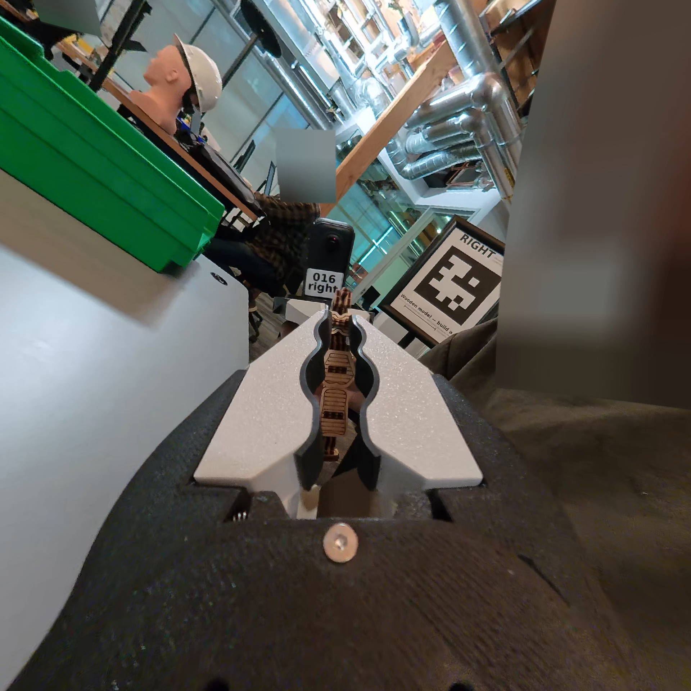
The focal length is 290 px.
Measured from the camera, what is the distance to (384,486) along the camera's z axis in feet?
0.244

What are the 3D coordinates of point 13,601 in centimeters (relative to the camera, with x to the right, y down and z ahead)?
(-11.1, 8.5, 9.7)

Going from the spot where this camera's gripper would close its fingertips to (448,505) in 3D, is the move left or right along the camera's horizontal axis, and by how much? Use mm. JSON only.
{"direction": "right", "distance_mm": 21}

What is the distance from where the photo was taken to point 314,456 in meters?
0.072

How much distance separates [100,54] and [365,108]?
293.2 cm

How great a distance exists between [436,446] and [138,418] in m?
0.192

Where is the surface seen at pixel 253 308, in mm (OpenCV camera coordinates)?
(-731, -289, 2295)

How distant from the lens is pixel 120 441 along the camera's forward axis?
0.165 m

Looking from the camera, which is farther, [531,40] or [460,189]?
[460,189]

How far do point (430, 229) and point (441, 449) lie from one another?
4769mm

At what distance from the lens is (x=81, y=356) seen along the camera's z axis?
19.0cm

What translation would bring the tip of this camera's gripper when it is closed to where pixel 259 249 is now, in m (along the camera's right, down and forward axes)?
(-0.602, -0.656, 1.872)

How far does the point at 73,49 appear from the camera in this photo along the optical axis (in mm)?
2502

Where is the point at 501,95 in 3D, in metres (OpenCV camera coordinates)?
(1.102, -1.772, 2.052)

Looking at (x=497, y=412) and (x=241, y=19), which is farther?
(x=241, y=19)

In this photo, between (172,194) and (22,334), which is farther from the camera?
(172,194)

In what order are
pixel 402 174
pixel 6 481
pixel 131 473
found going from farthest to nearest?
pixel 402 174 > pixel 131 473 > pixel 6 481

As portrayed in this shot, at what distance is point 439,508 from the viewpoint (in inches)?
2.39

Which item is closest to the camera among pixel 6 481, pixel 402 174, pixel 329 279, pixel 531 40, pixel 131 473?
pixel 6 481

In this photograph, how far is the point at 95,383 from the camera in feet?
0.597

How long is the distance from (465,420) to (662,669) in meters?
0.169

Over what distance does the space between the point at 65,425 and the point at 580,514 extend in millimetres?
301

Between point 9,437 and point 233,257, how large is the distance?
197.4 cm

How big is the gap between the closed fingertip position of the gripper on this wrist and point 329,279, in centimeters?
17.0

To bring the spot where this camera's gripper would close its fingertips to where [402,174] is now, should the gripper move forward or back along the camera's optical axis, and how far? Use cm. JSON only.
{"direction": "forward", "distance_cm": 374.6}

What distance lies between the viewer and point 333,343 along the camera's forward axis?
0.143 metres

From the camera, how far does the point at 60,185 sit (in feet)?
0.991
